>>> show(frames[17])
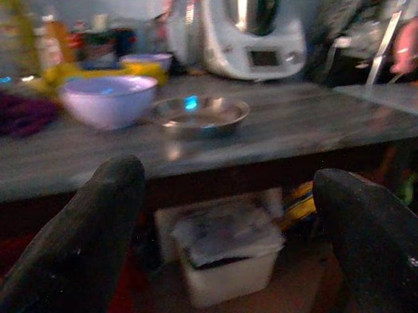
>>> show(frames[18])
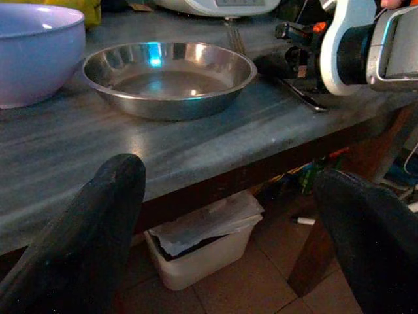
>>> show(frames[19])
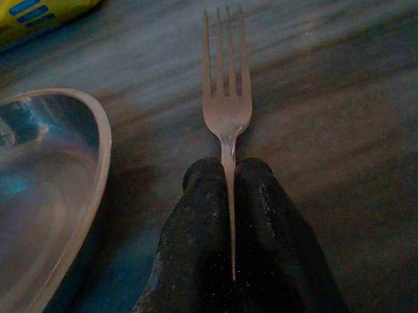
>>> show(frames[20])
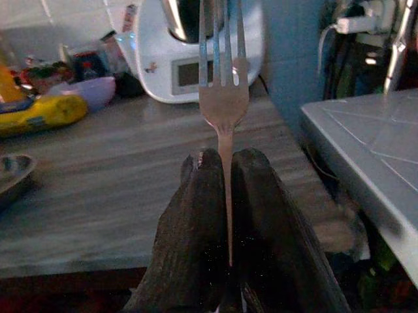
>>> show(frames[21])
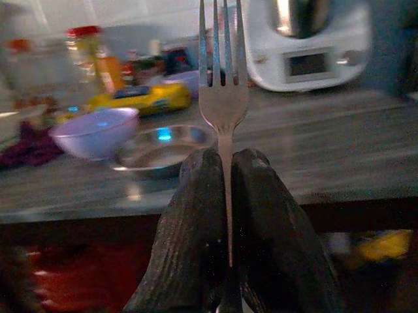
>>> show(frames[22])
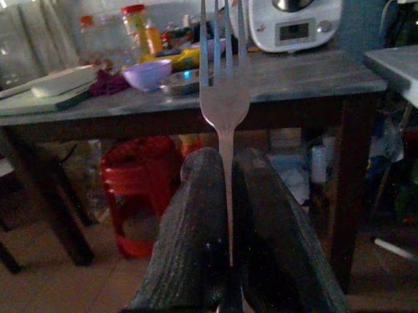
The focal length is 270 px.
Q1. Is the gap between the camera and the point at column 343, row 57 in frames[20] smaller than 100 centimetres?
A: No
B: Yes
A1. B

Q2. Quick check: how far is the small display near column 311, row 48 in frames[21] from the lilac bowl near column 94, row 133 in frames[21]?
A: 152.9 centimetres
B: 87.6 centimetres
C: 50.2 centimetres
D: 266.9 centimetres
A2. C

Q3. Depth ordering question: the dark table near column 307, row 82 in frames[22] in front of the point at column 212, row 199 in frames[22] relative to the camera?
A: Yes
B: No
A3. B

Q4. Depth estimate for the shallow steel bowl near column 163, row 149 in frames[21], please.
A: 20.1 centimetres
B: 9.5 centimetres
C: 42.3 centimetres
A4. C

